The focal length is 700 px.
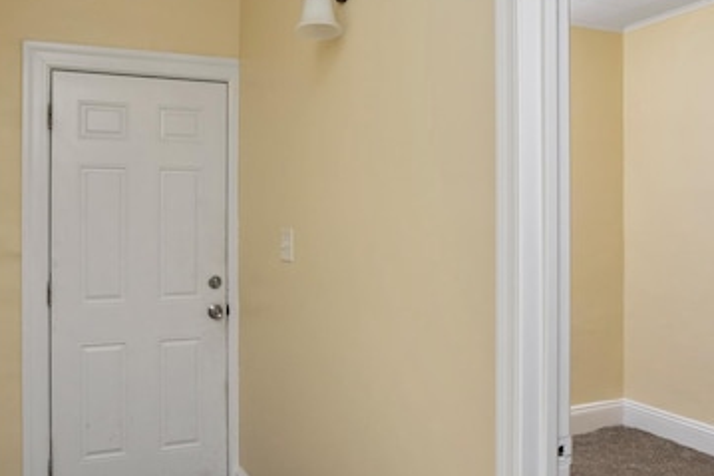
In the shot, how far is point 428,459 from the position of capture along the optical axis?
1.64 meters

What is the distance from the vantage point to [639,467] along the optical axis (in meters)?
3.59

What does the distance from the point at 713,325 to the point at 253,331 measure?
8.16ft

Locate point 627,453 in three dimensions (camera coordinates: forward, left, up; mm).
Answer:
(3802, -1524, -1209)

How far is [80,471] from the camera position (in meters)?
3.24

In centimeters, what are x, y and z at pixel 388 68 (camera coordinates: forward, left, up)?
(186, -9, 44)

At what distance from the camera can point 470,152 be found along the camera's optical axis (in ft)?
4.84

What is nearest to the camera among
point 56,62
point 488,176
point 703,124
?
point 488,176

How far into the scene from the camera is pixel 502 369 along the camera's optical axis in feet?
4.35

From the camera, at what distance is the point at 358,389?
2.05 metres

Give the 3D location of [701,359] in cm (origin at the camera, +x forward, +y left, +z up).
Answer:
(380, -194, -68)

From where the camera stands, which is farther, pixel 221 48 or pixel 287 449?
pixel 221 48

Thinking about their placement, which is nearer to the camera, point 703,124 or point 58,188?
point 58,188

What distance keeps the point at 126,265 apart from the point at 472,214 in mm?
2263

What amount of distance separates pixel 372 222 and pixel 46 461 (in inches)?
83.4

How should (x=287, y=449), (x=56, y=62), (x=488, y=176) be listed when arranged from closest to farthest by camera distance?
1. (x=488, y=176)
2. (x=287, y=449)
3. (x=56, y=62)

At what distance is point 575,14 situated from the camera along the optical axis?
3.93m

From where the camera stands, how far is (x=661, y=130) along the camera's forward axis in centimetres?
405

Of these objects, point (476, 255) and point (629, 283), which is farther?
point (629, 283)

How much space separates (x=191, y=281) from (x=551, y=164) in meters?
2.43

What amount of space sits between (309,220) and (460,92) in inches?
42.4

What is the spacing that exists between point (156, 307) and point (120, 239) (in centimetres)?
35

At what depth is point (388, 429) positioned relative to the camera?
73.0 inches
